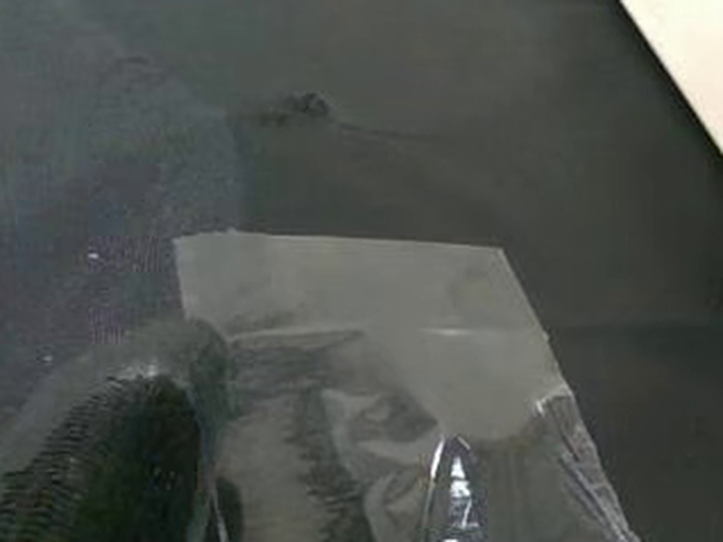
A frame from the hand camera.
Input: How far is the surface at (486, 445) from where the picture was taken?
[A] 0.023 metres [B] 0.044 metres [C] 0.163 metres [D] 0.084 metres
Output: C
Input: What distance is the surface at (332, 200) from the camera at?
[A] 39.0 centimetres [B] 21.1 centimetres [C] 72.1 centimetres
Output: B
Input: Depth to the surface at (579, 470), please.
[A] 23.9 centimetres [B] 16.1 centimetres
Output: B
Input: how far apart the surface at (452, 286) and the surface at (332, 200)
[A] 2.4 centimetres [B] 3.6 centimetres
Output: B
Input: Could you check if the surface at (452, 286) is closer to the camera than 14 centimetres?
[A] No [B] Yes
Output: A
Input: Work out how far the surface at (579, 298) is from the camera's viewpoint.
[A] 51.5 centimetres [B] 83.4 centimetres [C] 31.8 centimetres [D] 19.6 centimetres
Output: D
